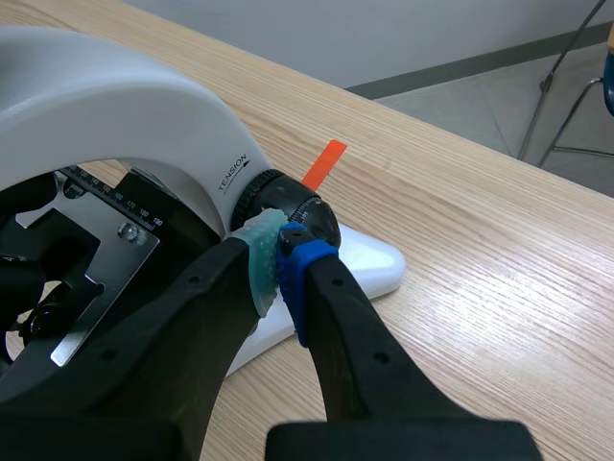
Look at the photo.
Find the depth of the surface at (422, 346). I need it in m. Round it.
0.33 metres.
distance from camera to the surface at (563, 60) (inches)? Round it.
51 inches.
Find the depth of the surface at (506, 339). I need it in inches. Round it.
13 inches.
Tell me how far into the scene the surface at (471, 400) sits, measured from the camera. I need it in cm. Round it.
31 centimetres.
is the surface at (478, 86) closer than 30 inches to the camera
No.
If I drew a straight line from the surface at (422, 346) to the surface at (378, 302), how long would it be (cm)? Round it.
5 centimetres.
